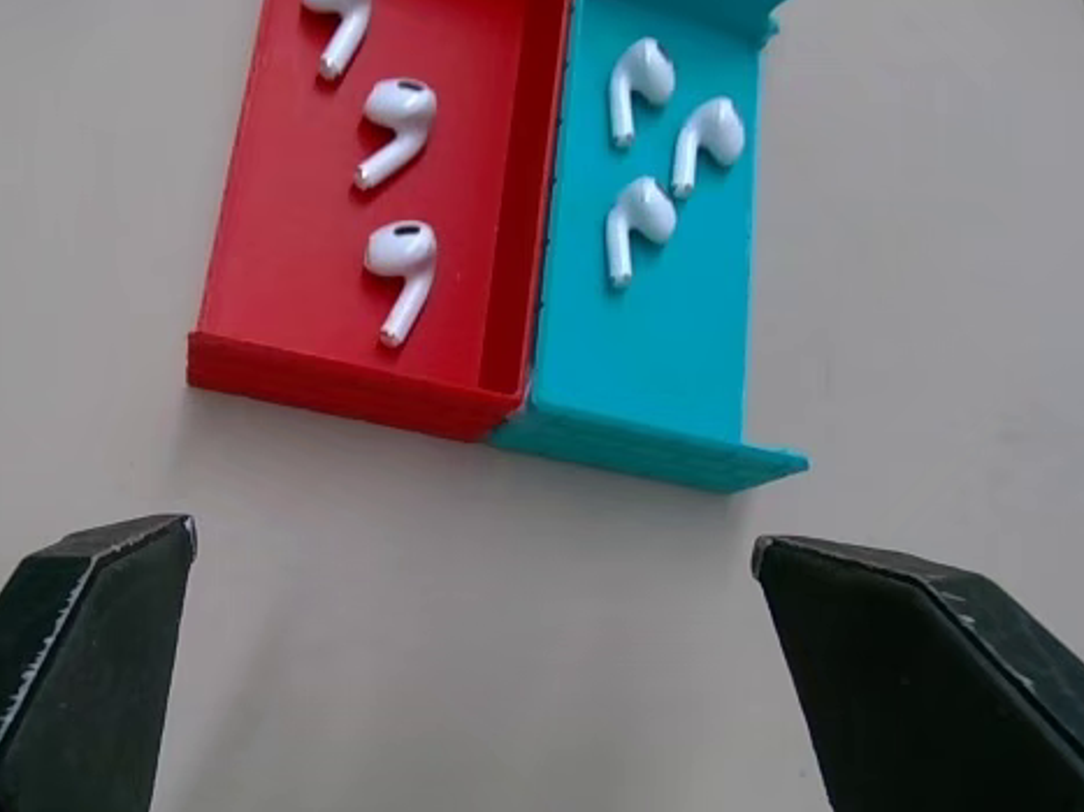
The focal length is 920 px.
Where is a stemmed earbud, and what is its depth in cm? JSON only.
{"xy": [405, 249], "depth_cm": 21.8}
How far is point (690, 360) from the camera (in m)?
0.244
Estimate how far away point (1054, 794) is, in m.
0.061
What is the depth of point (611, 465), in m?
0.225
